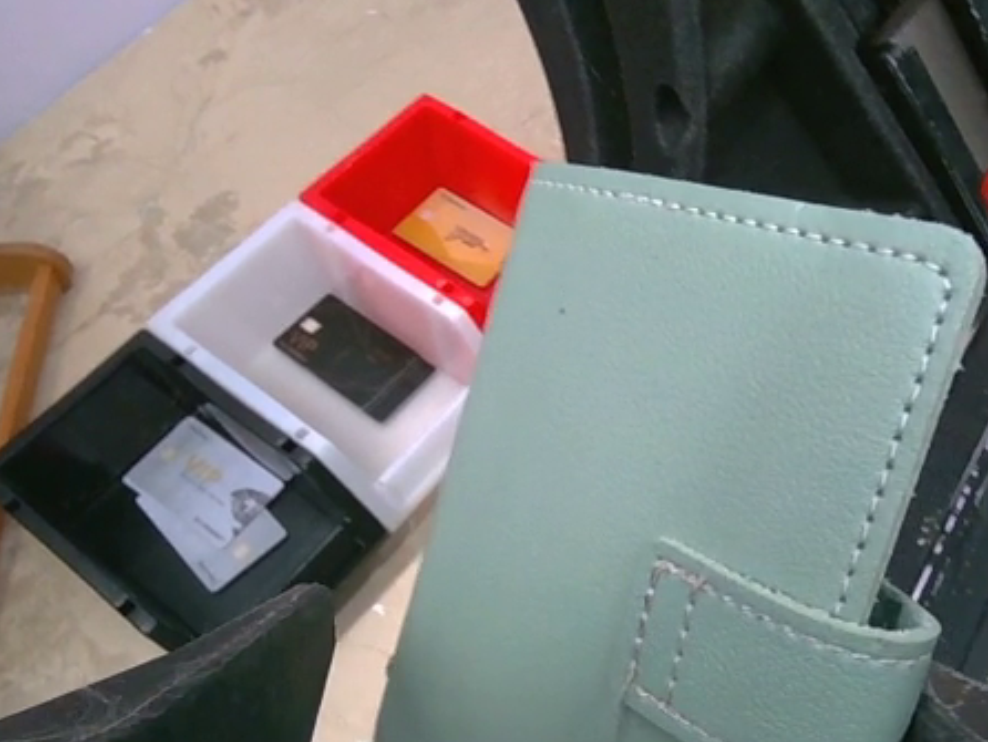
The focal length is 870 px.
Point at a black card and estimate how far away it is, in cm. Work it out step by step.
Position in the image: (346, 351)
Edge pixels: (332, 385), (377, 325)
Span in pixels = √((377 - 332)² + (385 - 325)²) = 75 px
Actual span ≈ 5.2 cm
Distance from the camera = focal length · actual span / span in pixels = 870 · 5.2 / 75 = 60.3 cm
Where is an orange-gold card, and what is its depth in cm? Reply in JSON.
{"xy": [450, 229], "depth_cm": 62.3}
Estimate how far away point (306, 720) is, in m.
0.136
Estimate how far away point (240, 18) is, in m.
0.723
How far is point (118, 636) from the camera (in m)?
0.494
